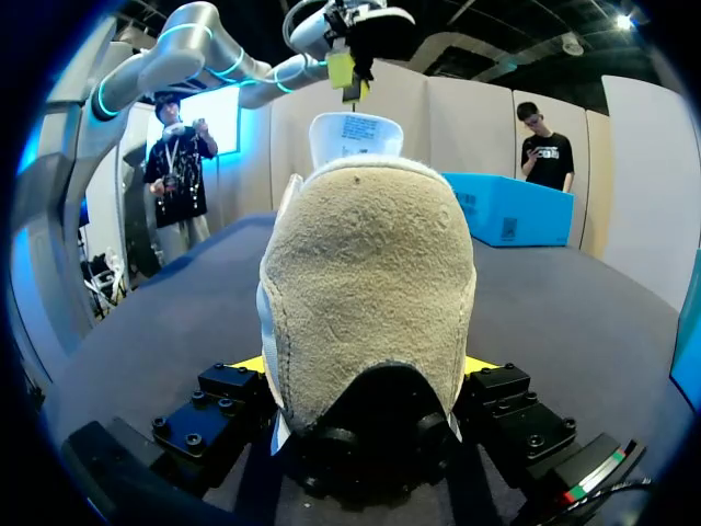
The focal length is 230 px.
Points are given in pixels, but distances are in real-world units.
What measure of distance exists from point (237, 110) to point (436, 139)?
1.707 meters

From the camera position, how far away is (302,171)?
1.685m

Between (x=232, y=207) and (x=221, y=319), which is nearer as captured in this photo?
(x=221, y=319)

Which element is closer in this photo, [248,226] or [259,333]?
[259,333]

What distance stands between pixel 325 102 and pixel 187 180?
44.43 inches

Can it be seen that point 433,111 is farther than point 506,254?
Yes

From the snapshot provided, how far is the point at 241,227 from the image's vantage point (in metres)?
0.588

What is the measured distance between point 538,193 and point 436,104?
1.715m

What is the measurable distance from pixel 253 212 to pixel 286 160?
1.736 ft

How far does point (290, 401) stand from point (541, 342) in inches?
8.00

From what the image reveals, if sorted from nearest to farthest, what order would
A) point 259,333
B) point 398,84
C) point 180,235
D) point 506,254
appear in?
point 259,333
point 506,254
point 180,235
point 398,84

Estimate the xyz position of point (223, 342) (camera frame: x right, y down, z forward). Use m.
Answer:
(-0.118, 0.061, 0.160)

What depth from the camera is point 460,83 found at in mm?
1385

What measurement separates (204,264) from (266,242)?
5.52 inches

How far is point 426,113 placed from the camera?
62.14 inches

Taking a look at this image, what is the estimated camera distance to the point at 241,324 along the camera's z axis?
18.4cm

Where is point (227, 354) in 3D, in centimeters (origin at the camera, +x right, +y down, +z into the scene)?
(-10.7, 6.6, 14.7)

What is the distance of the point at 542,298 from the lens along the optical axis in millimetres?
220

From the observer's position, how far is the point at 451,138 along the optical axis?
161.8cm

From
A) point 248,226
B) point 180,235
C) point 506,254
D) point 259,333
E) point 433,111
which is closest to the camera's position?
point 259,333

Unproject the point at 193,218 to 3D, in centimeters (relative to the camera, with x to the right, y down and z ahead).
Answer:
(-112.6, -33.5, 117.4)

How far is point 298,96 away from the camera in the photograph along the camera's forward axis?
1418 mm

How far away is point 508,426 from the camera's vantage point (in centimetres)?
4.6
